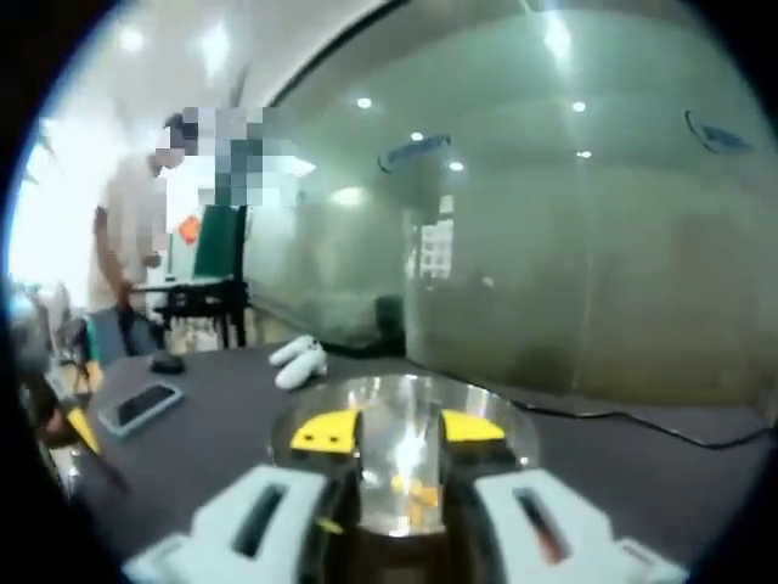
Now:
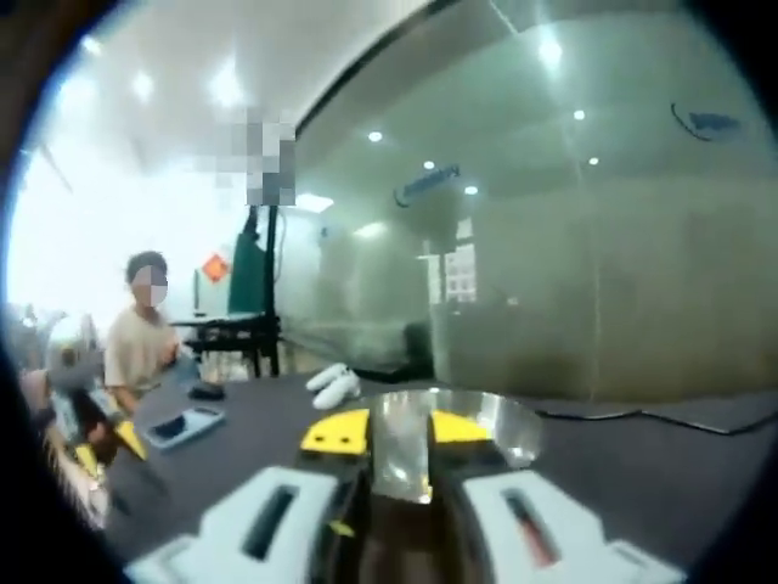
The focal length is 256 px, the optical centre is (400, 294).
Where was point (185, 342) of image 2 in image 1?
[155, 308]
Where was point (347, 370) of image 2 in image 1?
[314, 343]
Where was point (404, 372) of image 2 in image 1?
[374, 348]
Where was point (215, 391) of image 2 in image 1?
[176, 364]
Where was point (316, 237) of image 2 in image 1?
[292, 200]
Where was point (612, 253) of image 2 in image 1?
[604, 245]
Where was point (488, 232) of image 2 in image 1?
[471, 208]
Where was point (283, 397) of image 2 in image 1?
[247, 372]
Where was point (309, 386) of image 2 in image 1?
[272, 360]
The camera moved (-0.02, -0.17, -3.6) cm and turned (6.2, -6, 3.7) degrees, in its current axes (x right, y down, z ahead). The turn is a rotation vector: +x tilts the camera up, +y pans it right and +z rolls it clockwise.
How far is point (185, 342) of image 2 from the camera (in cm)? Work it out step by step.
In image 1: (155, 308)
Lens distortion: too large to triangulate
Depth by eye ≈ 125.5 cm
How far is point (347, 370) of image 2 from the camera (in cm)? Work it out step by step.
In image 1: (314, 343)
Lens distortion: small
With the camera's turn undone = (314, 343) rotated by (-6.2, 6, -3.7) degrees = (345, 375)
Parallax in y = 375 − 370 = 5 px, too small to triangulate
Depth by eye ≈ 60.1 cm
